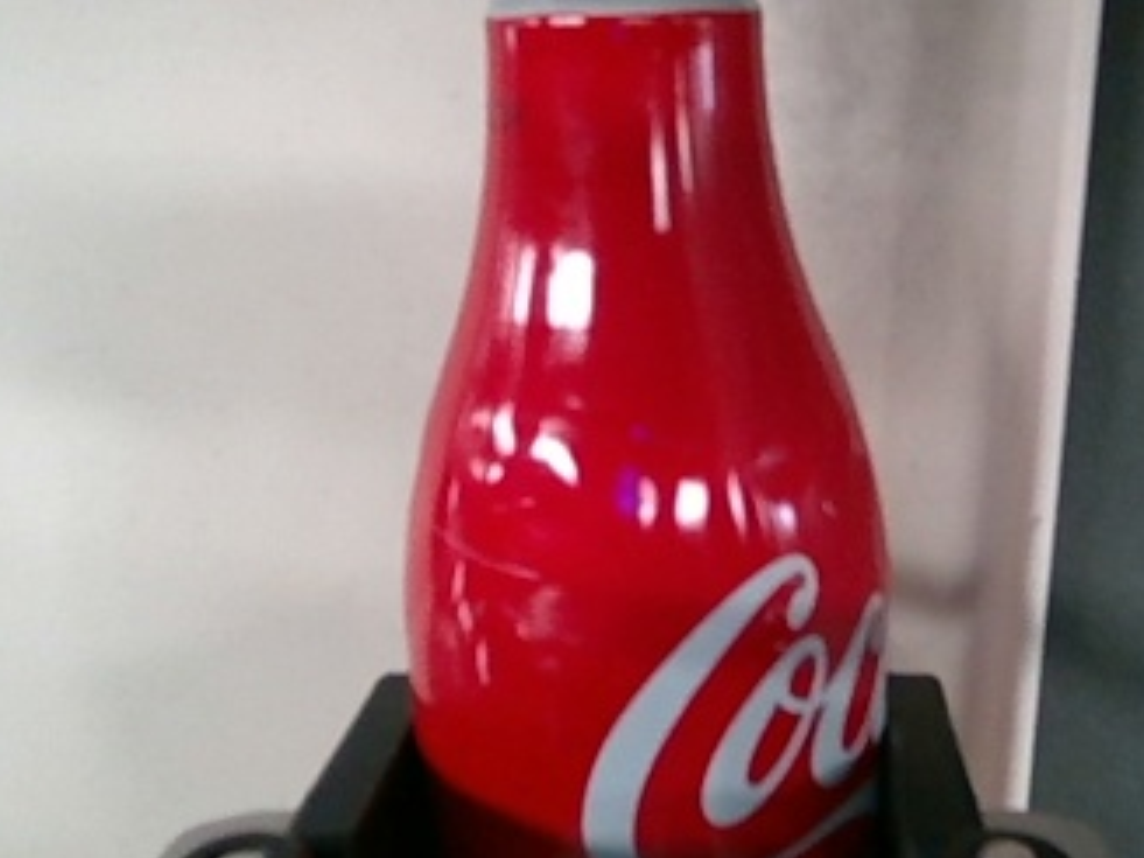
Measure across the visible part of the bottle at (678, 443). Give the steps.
True span: about 4.4 cm
Edge pixels: (425, 443), (862, 443)
Span in pixels = 862 - 425 = 437 px
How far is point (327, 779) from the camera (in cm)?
12.6
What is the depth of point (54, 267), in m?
0.22
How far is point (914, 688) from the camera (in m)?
0.14
